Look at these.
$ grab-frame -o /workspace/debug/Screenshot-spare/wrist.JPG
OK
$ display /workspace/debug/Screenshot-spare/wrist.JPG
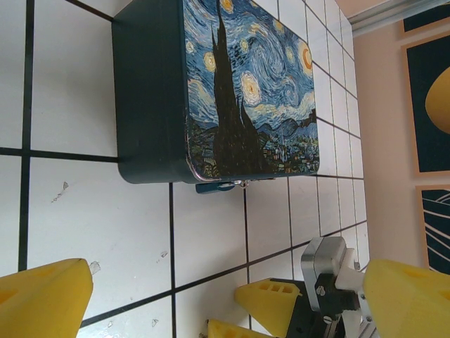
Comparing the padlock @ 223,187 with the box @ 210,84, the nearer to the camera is the box.
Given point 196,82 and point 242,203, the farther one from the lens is point 242,203.
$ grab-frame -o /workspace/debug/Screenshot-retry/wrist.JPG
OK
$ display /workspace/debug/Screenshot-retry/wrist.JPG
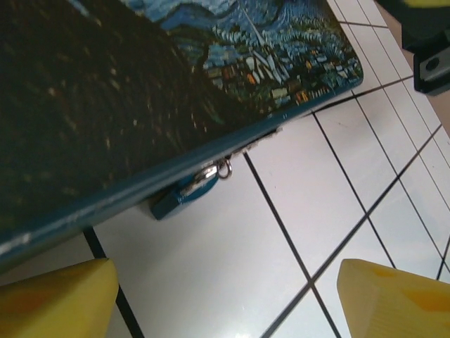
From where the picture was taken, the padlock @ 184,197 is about 10.9 cm away.
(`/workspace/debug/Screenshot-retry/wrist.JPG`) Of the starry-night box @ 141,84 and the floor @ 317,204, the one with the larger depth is the floor.
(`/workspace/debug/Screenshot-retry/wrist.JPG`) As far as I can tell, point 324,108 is 25.5 cm from the camera.
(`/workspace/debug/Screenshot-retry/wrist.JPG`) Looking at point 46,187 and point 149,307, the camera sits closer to point 46,187.
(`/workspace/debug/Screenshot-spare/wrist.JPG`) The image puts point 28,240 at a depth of 14.8 cm.
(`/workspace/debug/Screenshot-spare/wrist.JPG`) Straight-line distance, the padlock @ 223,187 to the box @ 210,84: 10.0 cm.
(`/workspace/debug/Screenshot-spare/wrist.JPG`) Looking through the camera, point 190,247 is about 23.4 cm away.
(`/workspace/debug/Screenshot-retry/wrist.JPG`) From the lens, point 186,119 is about 5.9 cm away.
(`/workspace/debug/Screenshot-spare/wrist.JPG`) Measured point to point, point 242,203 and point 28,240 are 19.1 cm apart.
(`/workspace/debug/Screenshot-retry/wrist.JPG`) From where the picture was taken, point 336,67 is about 11.6 cm away.
